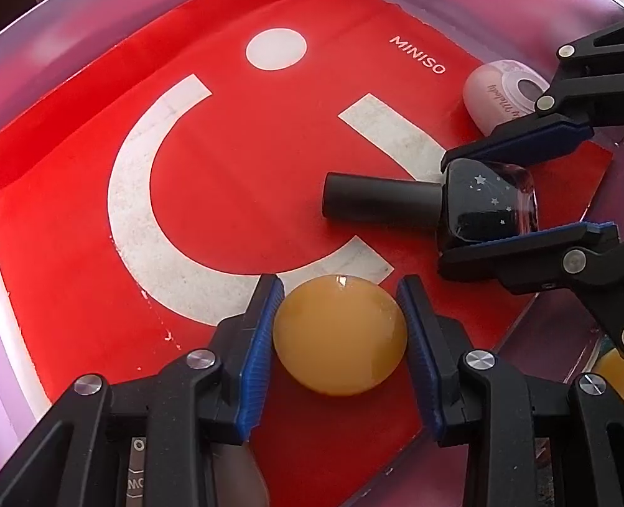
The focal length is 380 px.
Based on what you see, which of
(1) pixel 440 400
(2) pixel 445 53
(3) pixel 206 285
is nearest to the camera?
(1) pixel 440 400

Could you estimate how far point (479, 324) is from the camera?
12.1 cm

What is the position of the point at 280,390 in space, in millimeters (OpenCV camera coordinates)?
(-10, 44, 116)

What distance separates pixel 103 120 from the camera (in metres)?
0.160

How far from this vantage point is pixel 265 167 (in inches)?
5.89

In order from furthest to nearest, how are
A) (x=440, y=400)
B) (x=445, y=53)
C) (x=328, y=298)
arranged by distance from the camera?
(x=445, y=53) > (x=328, y=298) > (x=440, y=400)

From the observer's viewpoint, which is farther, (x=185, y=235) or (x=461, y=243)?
(x=185, y=235)

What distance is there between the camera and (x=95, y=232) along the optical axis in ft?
0.460

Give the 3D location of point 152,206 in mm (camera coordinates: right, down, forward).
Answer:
(-64, -17, 144)

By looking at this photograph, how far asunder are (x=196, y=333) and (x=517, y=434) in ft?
0.334

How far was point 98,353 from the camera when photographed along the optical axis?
0.401ft

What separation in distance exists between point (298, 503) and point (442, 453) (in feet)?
0.150

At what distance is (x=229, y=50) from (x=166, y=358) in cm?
14.9

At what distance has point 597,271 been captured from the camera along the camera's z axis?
0.079 meters

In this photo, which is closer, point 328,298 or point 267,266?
point 328,298

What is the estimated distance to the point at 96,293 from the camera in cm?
13.1

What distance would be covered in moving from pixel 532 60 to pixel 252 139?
15.1 centimetres

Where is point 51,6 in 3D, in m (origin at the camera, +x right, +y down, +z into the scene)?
(-0.117, -0.099, 0.112)

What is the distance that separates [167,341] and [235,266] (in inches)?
1.43

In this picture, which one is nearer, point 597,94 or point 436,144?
point 597,94

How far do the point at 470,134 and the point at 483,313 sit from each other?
0.257 ft

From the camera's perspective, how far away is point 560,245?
0.091 meters

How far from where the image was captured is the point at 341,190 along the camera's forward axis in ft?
0.419
